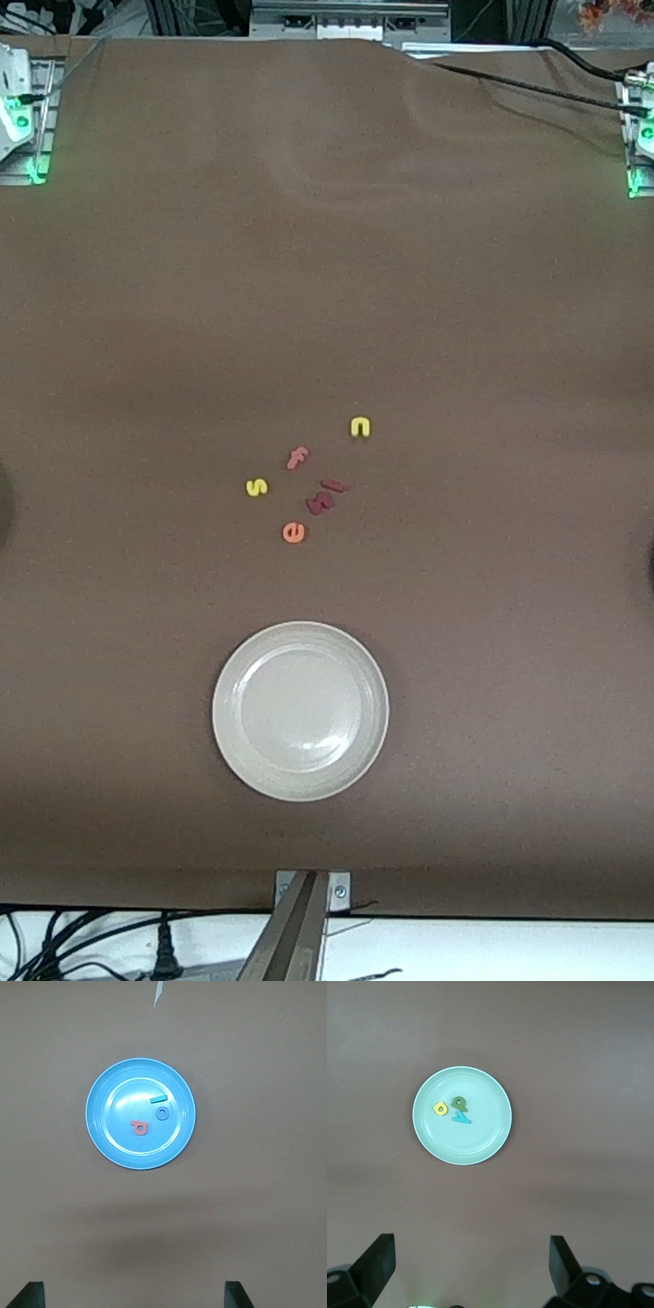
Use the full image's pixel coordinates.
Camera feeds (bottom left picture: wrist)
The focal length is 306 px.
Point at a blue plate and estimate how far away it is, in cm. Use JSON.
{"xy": [114, 1143], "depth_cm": 56.9}
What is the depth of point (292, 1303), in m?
0.623
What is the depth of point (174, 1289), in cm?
61.8
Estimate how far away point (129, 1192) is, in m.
0.591
